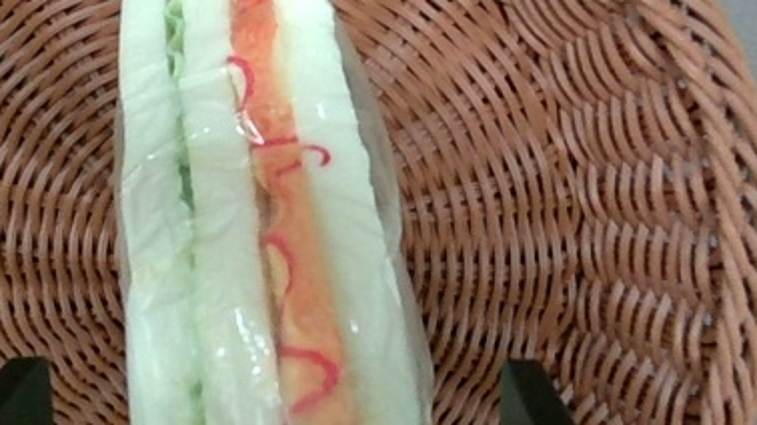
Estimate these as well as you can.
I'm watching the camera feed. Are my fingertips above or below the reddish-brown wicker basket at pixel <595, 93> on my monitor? below
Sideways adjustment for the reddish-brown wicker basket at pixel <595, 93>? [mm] right 83
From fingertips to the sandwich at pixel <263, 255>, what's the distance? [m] 0.040
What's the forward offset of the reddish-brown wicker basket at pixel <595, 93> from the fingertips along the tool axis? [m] 0.061
